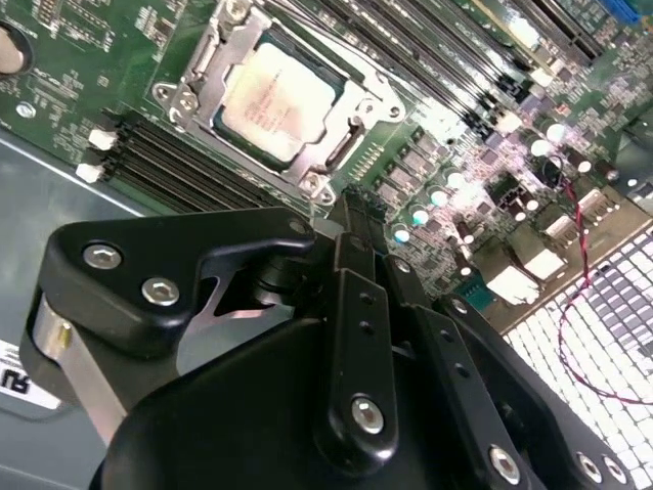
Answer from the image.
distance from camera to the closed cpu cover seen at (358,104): 185 mm.
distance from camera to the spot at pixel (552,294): 205 mm.
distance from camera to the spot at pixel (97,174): 195 mm.
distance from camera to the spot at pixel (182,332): 73 mm.
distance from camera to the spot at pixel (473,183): 211 mm.
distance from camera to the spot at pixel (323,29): 171 mm.
